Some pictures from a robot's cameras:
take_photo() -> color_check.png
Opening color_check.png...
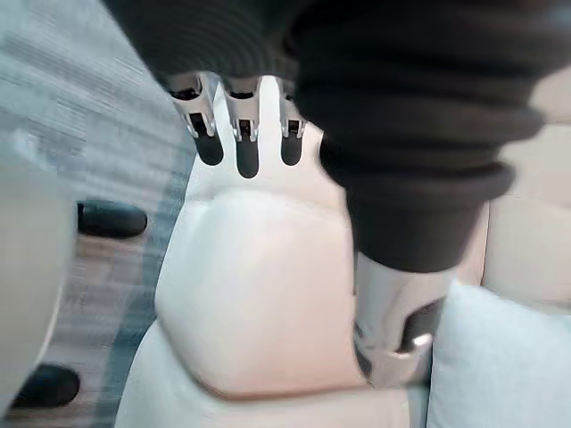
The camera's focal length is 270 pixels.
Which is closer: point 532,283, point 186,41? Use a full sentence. Between point 532,283 and point 186,41, the one closer to the camera is point 186,41.
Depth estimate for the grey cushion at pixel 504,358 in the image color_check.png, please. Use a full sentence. Looking through the camera, the grey cushion at pixel 504,358 in the image color_check.png is about 36.2 cm away.
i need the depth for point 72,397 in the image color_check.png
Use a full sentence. Point 72,397 in the image color_check.png sits 46.4 cm from the camera.
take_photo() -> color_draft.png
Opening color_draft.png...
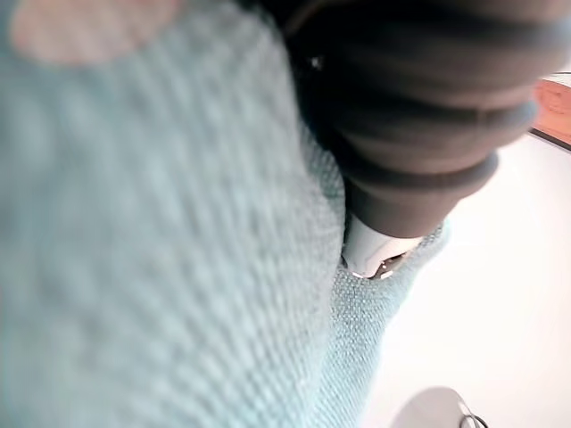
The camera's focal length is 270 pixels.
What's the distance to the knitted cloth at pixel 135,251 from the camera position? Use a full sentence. The camera sees the knitted cloth at pixel 135,251 at a depth of 10.0 cm.
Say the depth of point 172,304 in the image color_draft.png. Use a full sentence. Measured from the camera, point 172,304 in the image color_draft.png is 7.9 cm away.
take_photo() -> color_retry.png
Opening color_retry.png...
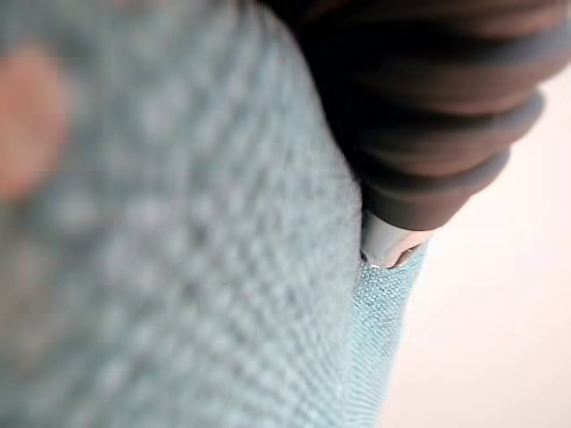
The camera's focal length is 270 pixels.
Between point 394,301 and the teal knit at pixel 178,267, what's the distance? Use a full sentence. A string stretched from point 394,301 to the teal knit at pixel 178,267 would measure 11.1 cm.
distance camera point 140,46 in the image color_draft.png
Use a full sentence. From the lens, point 140,46 in the image color_draft.png is about 6.5 cm away.
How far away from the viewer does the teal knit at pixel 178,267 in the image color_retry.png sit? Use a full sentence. The teal knit at pixel 178,267 in the image color_retry.png has a depth from the camera of 3.9 cm.
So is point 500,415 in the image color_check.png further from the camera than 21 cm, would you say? yes
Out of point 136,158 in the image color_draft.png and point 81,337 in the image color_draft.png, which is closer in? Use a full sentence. Comparing point 136,158 in the image color_draft.png with point 81,337 in the image color_draft.png, the nearer to the camera is point 81,337 in the image color_draft.png.
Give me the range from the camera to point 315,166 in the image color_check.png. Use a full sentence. Looking through the camera, point 315,166 in the image color_check.png is about 32.6 cm away.
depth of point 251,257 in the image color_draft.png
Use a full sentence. Looking through the camera, point 251,257 in the image color_draft.png is about 9.9 cm away.
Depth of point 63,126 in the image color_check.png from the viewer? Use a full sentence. From the lens, point 63,126 in the image color_check.png is about 49.4 cm away.
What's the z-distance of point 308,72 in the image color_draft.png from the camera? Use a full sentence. Point 308,72 in the image color_draft.png appears at a camera distance of 6.7 cm.
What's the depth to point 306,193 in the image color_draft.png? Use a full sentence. Seen from the camera, point 306,193 in the image color_draft.png lies at a depth of 8.1 cm.
